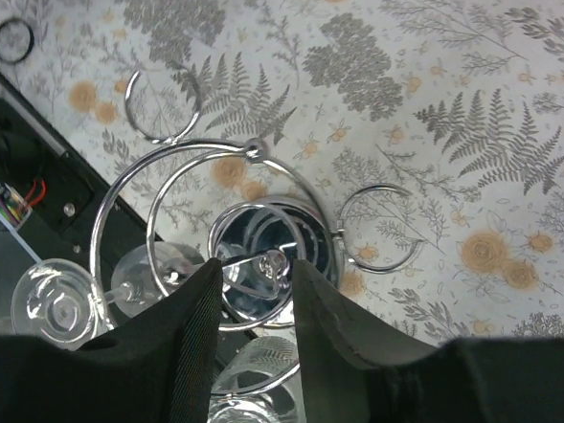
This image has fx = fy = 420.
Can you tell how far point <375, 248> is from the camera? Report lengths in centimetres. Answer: 45.7 centimetres.
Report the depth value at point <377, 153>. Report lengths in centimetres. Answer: 46.2 centimetres.
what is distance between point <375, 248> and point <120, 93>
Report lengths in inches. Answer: 14.2 inches.
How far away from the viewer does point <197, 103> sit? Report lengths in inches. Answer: 19.4 inches.
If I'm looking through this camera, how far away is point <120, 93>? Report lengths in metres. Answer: 0.506 metres.
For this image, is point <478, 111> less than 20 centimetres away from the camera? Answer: No.
